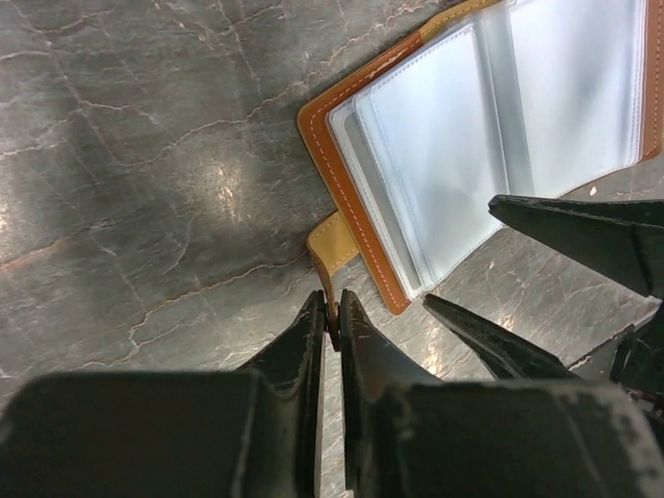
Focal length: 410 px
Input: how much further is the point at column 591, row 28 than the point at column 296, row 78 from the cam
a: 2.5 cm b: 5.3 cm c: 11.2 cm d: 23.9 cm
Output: a: 2.5 cm
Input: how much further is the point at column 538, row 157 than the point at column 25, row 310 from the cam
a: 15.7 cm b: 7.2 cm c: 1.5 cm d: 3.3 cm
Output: b: 7.2 cm
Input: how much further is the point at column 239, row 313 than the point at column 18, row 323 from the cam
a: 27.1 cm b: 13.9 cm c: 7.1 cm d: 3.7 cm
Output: d: 3.7 cm
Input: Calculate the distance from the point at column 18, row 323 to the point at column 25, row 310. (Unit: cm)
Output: 0.4 cm.
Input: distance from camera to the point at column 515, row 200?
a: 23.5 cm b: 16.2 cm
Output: b: 16.2 cm
